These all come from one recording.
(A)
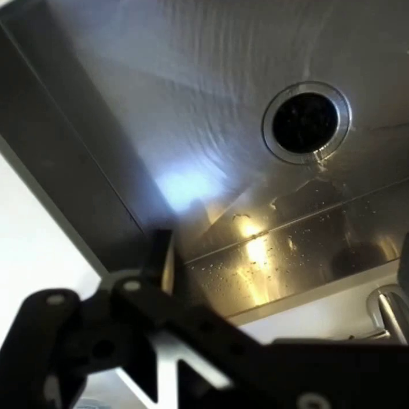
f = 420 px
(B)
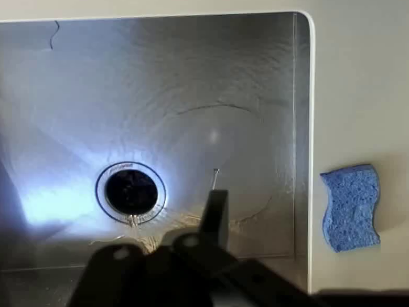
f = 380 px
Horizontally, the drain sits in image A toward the right.
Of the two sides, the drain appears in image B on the left.
